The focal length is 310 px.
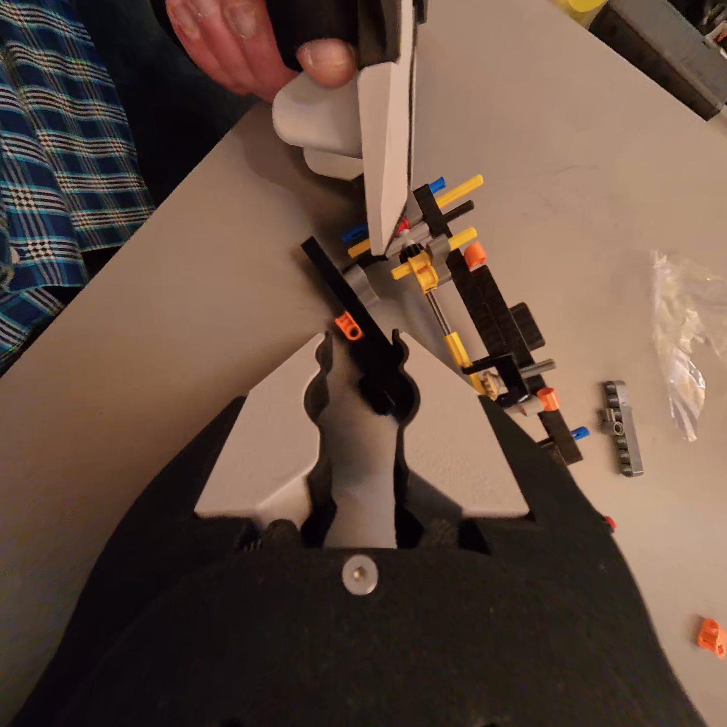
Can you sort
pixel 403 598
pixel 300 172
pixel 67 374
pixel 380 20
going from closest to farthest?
1. pixel 403 598
2. pixel 380 20
3. pixel 67 374
4. pixel 300 172

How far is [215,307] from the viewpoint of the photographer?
15.1cm

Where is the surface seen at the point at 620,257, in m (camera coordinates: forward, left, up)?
(0.208, -0.176, 0.072)

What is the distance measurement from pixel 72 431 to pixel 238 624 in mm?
137

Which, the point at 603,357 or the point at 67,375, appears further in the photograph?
the point at 603,357

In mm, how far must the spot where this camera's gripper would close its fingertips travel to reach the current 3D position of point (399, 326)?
26

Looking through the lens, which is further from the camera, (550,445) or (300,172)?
(300,172)

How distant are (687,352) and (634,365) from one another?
0.05 metres

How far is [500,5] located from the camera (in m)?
0.23

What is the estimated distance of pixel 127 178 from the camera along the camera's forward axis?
0.663ft

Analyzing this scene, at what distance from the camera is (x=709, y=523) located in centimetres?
18.5

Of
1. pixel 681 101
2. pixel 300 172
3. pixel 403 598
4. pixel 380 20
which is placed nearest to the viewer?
pixel 403 598

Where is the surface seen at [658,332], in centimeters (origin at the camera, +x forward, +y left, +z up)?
(20.3, -19.7, 2.1)

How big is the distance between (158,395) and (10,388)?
56mm

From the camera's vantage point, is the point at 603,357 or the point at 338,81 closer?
the point at 338,81

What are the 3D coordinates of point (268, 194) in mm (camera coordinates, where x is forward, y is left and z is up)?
(166, 52, 92)

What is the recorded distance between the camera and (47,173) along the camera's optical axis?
5.75 inches

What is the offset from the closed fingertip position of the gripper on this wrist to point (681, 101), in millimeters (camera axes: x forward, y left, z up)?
(106, -269, 207)

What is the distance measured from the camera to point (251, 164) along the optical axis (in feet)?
0.55

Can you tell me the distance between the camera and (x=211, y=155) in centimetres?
16.3

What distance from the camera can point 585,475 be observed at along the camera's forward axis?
0.17 meters

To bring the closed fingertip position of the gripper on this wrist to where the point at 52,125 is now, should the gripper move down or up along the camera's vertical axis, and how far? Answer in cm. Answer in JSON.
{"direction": "up", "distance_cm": 11.7}

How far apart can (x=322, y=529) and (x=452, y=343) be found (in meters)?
0.11

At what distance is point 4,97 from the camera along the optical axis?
0.14 meters

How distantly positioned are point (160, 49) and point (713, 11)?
47.4 cm

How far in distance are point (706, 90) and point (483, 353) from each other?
1.024 ft

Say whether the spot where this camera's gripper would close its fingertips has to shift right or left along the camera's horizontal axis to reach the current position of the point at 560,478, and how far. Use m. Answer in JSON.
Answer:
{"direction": "right", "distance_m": 0.044}
